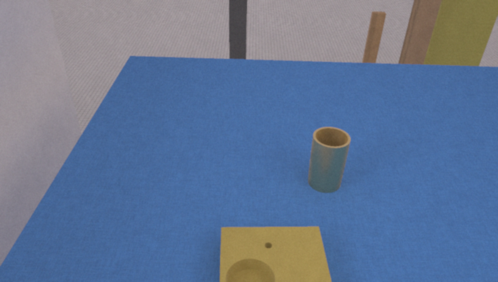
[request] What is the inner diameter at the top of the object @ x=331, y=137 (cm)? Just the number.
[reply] 4.0
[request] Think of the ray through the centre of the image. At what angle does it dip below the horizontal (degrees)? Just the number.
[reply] 35
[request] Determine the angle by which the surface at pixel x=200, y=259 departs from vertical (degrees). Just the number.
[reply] 90
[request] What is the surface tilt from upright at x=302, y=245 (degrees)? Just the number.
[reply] 90
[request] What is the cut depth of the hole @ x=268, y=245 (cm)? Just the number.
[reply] 0.8
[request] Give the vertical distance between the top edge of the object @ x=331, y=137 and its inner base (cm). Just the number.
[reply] 6.8
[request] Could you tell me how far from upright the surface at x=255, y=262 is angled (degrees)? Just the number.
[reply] 1
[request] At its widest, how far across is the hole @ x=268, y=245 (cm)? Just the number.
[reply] 0.8
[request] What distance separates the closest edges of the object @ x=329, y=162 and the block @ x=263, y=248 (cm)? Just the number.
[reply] 8.3
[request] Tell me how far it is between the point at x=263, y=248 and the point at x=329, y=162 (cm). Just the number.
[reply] 14.3
